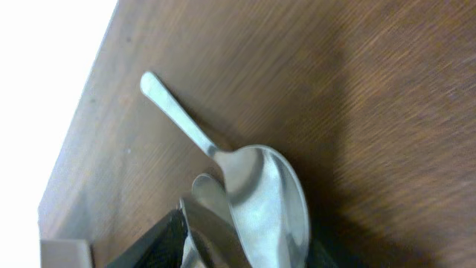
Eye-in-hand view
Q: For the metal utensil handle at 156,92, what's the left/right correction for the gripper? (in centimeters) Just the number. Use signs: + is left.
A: 6.3
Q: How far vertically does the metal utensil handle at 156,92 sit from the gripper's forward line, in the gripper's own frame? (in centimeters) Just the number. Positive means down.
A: -2.1
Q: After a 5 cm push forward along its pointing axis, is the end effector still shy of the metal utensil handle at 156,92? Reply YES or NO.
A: YES.
